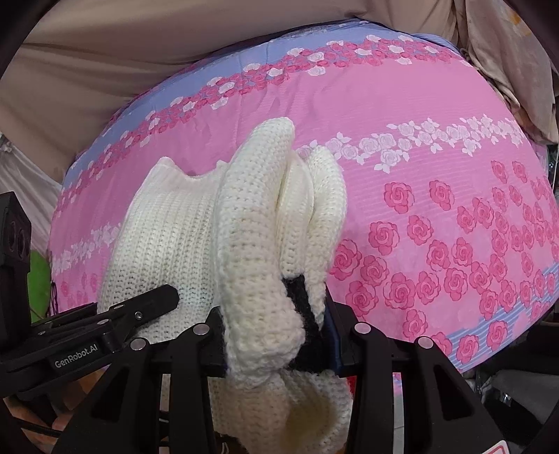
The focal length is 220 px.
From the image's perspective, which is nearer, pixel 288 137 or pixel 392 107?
pixel 288 137

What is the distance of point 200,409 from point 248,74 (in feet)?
1.615

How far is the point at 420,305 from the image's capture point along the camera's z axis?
0.558ft

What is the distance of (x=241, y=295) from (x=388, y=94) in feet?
1.140

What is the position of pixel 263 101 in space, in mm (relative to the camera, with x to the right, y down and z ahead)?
(-28, -220, 308)

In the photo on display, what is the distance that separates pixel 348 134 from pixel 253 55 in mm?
351

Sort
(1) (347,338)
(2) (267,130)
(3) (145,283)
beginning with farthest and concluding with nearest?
(2) (267,130), (3) (145,283), (1) (347,338)

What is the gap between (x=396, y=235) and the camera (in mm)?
198

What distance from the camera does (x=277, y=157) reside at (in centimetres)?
13.7

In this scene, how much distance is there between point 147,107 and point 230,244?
618 millimetres

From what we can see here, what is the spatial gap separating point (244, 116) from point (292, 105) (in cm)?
7.8

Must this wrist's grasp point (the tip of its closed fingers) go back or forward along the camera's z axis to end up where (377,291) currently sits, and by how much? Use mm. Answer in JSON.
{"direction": "forward", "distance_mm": 59}

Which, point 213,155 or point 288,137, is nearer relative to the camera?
point 288,137

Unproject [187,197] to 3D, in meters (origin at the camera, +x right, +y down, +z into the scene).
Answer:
(-0.080, -0.032, 0.171)

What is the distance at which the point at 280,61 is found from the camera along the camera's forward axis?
343mm

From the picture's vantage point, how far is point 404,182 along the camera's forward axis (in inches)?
8.33

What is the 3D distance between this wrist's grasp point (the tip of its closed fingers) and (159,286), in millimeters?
85

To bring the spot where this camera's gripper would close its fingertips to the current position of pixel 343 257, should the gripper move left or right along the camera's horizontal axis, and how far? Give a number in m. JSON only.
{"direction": "right", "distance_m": 0.060}

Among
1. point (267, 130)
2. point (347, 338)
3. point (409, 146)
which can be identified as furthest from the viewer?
point (409, 146)

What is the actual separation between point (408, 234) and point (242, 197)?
0.572 ft

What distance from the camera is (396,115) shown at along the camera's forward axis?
0.783 feet

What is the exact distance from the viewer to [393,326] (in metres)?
0.171

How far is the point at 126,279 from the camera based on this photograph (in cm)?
12.3

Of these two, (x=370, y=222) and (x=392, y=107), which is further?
(x=392, y=107)

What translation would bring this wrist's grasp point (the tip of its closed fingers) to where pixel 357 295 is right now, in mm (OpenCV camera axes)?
(72, 21, 62)

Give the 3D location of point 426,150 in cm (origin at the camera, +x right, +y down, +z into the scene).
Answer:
(18.5, -10.8, 21.4)

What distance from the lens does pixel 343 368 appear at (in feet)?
0.212
